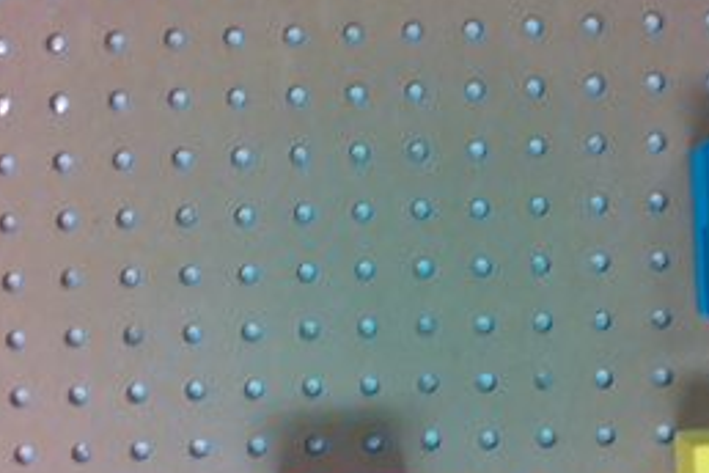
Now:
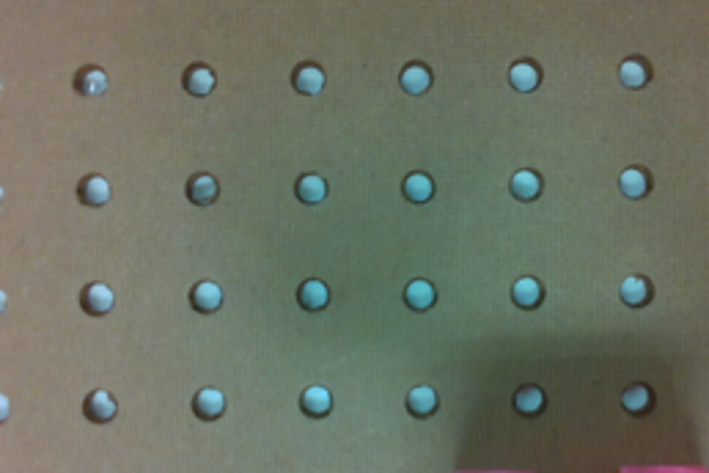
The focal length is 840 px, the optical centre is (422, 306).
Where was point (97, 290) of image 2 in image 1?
[77, 390]
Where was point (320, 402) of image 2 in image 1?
[201, 448]
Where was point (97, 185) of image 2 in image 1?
[76, 333]
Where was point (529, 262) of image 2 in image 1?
[312, 371]
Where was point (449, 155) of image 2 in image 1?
[267, 314]
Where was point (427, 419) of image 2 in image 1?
[259, 456]
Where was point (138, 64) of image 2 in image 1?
[96, 269]
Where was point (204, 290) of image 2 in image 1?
[135, 389]
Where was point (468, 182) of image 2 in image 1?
[278, 329]
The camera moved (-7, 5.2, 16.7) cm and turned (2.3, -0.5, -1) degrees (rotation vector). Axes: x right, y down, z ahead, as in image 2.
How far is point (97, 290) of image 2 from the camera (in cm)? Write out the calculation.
Same point in image 1: (77, 390)
Lens distortion: small
Corrected for the turn = (77, 390) rotated by (-2.3, 0.5, 1) degrees = (82, 418)
Shift in y = 418 − 290 = 128 px
Pixels from centre = 418 − 306 = 112 px
Depth = (focal length × move down − pixels from centre × move ahead) / shift = (840 × 5.2 − 112 × 16.7) / 128 = (4368 − 1870.4) / 128 = 2497.6 / 128 = 19.5 cm
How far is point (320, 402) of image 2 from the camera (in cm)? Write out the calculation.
Same point in image 1: (201, 448)
Lens distortion: small
Corrected for the turn = (201, 448) rotated by (-2.3, 0.5, 1) degrees = (204, 479)
Shift in x = 204 − 320 = -116 px
Pixels from centre = 204 − 422 = -218 px
Depth = (focal length × move right − pixels from centre × move ahead) / shift = (840 × (-7) − (-218) × 16.7) / (-116) = (-5880 − (-3640.6)) / (-116) = -2239.4 / (-116) = 19.3 cm
